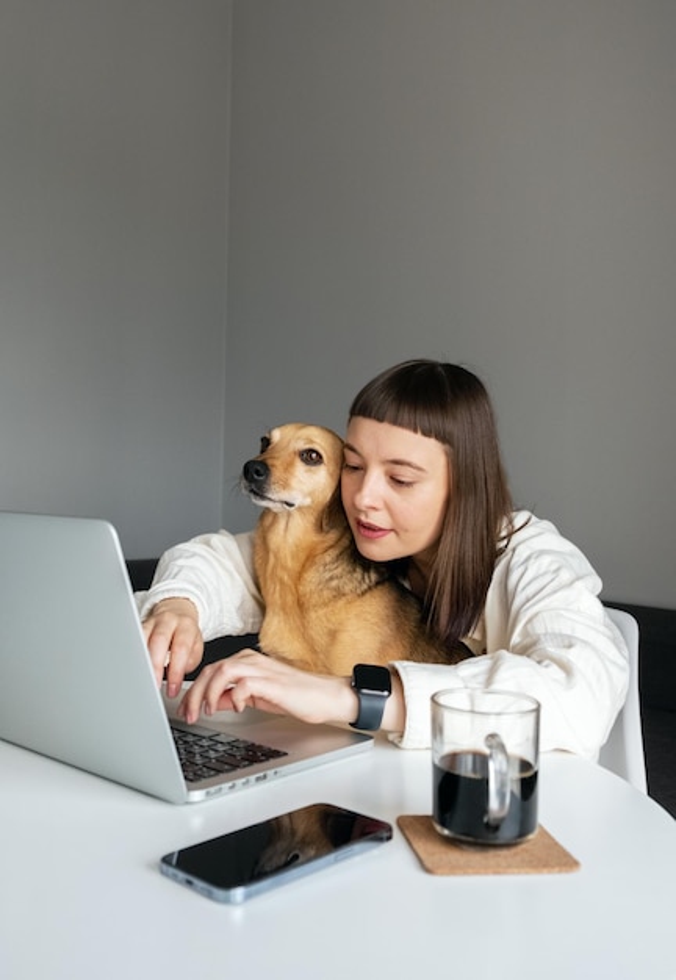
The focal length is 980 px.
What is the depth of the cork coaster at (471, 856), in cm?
69.2
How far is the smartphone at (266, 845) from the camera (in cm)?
68.1
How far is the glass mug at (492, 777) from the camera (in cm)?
71.0
